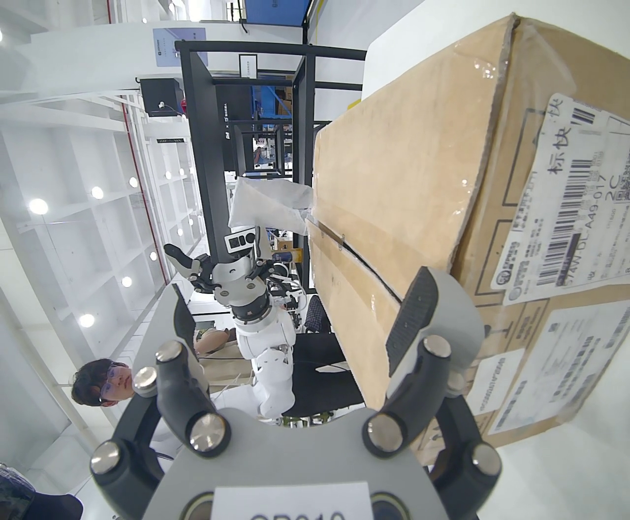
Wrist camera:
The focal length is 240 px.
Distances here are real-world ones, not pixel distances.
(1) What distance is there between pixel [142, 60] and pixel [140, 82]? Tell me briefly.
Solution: Around 0.29 m.
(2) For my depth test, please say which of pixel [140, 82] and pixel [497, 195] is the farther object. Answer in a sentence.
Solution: Pixel [140, 82] lies farther out.
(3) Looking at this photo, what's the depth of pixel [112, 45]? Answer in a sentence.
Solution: I'd estimate 2.86 m.
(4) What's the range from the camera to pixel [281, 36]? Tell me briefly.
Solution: Estimated at 3.41 m.
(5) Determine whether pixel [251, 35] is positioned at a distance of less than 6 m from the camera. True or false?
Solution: true
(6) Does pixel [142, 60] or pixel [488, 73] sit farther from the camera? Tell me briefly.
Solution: pixel [142, 60]
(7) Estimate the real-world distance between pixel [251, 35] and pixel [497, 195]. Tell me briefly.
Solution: ~4.78 m
